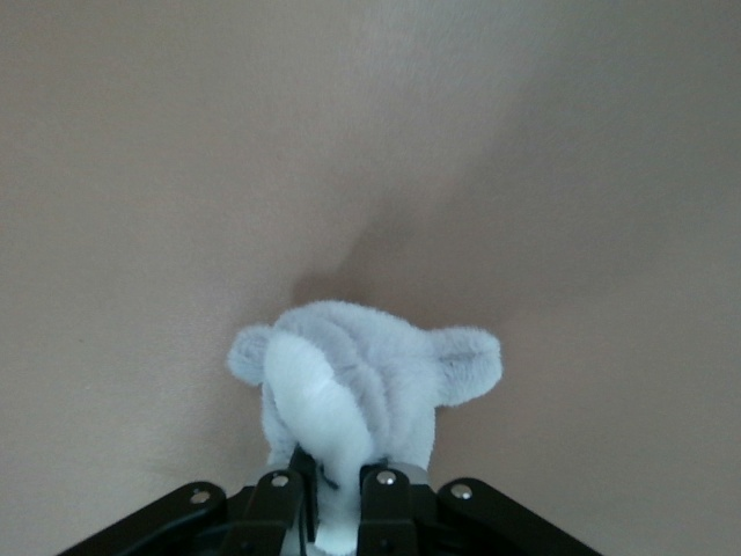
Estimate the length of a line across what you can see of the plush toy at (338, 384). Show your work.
Actual size ≈ 7.1 cm
Opposite edges: (272, 325), (427, 463)
Size in pixels = sqrt((427 - 272)^2 + (463 - 325)^2) = 208 px
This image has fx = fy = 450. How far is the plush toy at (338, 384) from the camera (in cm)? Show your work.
Distance = focal length * actual size / size in pixels = 450 * 7.1 / 208 = 15.4 cm
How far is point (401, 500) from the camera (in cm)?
10.7
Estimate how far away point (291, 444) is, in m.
0.14
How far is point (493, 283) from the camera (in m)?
0.21
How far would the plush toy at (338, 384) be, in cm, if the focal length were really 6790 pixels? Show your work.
Distance = focal length * actual size / size in pixels = 6790 * 7.1 / 208 = 231.8 cm
